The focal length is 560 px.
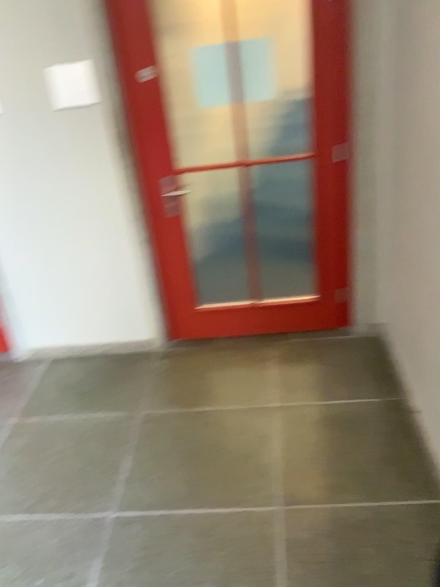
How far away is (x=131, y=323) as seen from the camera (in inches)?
140

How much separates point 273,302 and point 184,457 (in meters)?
1.22

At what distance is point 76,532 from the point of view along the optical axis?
233 centimetres

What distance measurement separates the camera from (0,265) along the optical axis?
11.2 ft

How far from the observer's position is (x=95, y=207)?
10.5ft

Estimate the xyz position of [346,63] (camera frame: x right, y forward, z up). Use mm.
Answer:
(639, 2847, 1156)

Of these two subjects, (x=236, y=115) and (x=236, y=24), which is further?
(x=236, y=115)

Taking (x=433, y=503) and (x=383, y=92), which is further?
(x=383, y=92)

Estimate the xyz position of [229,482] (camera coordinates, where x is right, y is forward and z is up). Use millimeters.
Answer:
(40, 2487, -848)

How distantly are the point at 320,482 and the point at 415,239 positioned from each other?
3.79ft

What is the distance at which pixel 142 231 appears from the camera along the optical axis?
3268mm

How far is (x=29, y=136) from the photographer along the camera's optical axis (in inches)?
120

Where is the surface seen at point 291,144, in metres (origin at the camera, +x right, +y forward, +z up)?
(0.39, 3.08, 0.81)

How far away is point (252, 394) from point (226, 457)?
1.62 feet

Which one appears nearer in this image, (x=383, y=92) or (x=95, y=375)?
(x=383, y=92)

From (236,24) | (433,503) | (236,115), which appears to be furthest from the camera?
(236,115)

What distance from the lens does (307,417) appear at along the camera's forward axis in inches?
111

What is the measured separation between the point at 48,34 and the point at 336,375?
2318mm

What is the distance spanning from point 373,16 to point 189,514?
2.42 m

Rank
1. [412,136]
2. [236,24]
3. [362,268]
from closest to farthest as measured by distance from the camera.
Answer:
[412,136] < [236,24] < [362,268]

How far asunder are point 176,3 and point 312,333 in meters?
1.99

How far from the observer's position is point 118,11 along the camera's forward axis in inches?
109

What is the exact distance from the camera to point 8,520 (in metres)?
2.44
